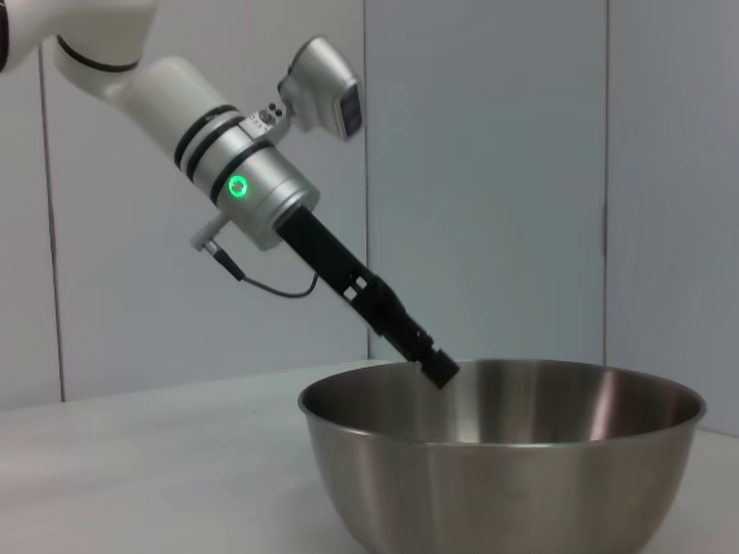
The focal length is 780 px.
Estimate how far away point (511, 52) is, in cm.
84.0
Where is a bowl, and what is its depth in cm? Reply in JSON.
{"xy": [527, 478], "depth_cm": 35.4}
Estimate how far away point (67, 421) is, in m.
0.784
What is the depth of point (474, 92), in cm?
89.2
